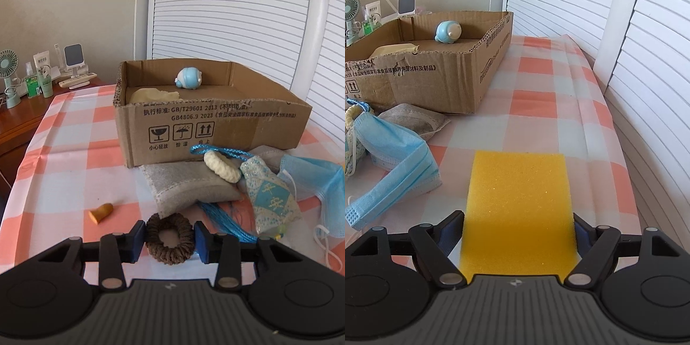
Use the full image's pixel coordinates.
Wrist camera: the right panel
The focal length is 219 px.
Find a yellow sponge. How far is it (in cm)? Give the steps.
Location: (520, 198)
Edge pixels: (465, 215), (573, 220)
Apparent span = √((573 - 465)² + (220 - 215)²) = 108 px
Actual span ≈ 6.5 cm
Distance = focal length × actual span / apparent span = 219 × 6.5 / 108 = 13.2 cm
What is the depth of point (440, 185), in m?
0.178
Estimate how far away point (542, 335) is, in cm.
4.0
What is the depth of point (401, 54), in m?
0.169
